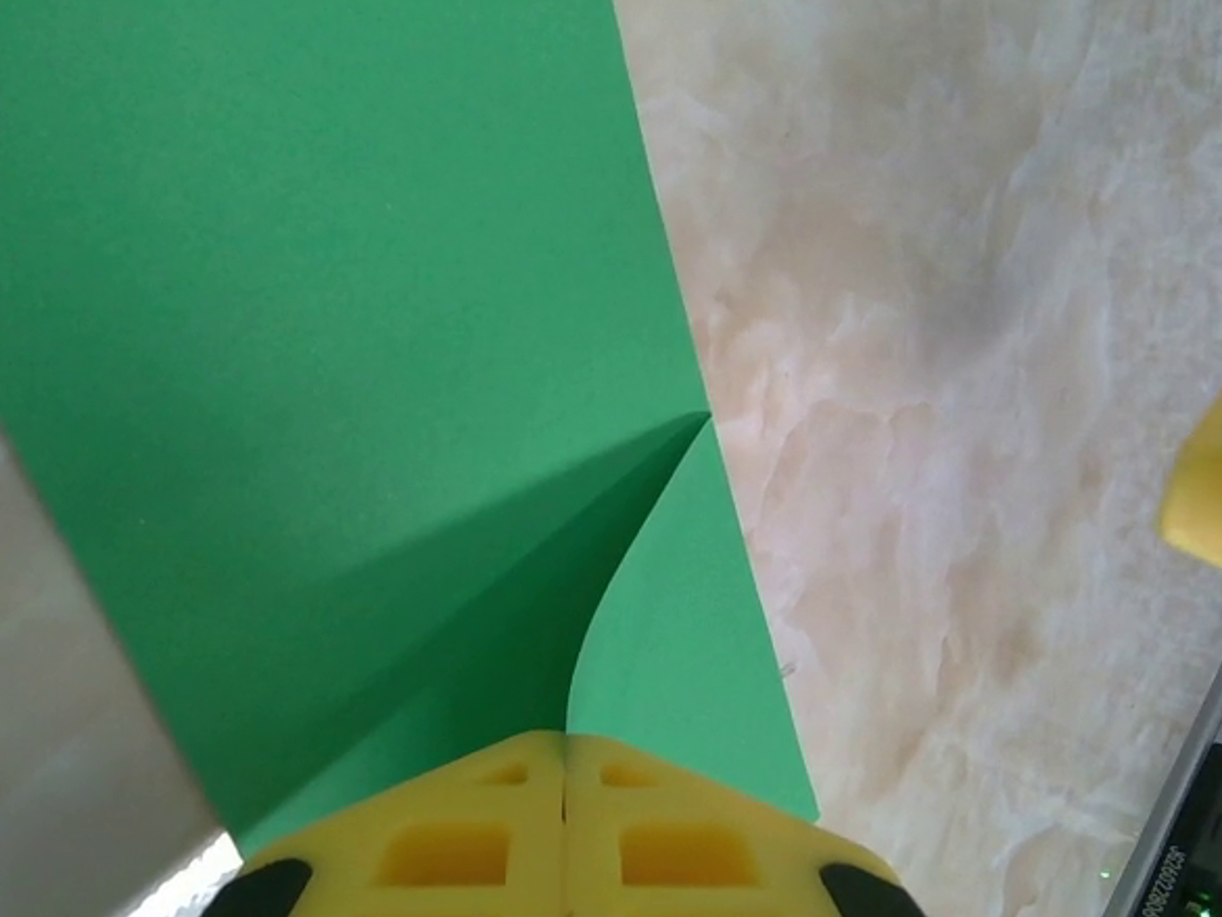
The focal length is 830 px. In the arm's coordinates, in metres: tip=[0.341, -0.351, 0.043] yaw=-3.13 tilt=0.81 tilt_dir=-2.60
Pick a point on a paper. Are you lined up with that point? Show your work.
Paper: at (322, 343)
Spot straight below the gripper: (445, 715)
Error right in the picture ≈ -0.017 m
Error up in the picture ≈ 0.049 m
Picture right, in the arm's axes = (cos(yaw), sin(yaw)) = (cos(-3.13), sin(-3.13)) = (-1.000, -0.012)
Picture up, in the arm's axes = (-sin(yaw), cos(yaw)) = (0.012, -1.000)
Move = error right × picture right + error up × picture up = -0.017 × (-1.000, -0.012) + 0.049 × (0.012, -1.000) = (0.018, -0.049) m
Target = tip + move = (0.341, -0.351) + (0.018, -0.049) = (0.359, -0.400) m
Distance to move = √(0.018² + (-0.049)²) = 0.052 m
Lined up (within 0.02 m)? 0.052 ≥ 0.02, so no
